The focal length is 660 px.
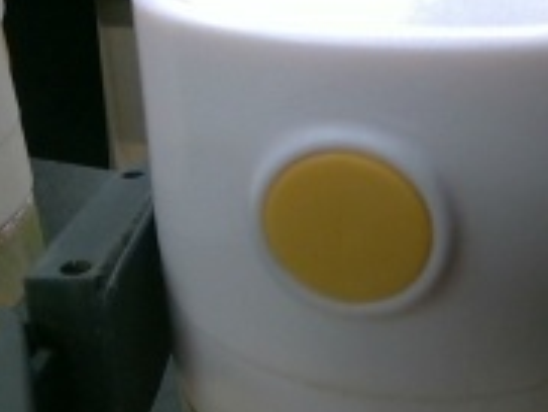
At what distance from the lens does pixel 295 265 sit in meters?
0.06

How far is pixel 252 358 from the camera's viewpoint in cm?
7.0

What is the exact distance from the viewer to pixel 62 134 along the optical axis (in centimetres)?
147.0

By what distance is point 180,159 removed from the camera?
6.6 cm

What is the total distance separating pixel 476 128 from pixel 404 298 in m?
0.02

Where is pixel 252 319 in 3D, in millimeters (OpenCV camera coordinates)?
(-2, 11, 68)

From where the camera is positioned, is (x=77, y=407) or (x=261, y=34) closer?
(x=261, y=34)

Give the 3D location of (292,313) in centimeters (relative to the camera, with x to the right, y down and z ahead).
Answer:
(0.2, 1.0, 6.4)

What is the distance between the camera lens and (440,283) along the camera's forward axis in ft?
0.19

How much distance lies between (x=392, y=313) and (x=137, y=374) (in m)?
0.04

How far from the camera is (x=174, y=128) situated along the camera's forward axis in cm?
6.5

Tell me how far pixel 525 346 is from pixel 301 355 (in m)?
0.02

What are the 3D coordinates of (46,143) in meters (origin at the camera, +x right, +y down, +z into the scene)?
(-0.495, -0.139, 1.483)

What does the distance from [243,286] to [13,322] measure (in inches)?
0.96

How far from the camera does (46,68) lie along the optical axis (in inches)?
55.58

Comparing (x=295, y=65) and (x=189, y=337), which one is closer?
(x=295, y=65)

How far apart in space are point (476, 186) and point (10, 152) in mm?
94

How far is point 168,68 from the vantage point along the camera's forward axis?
6.2cm

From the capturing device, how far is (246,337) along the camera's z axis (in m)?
0.07
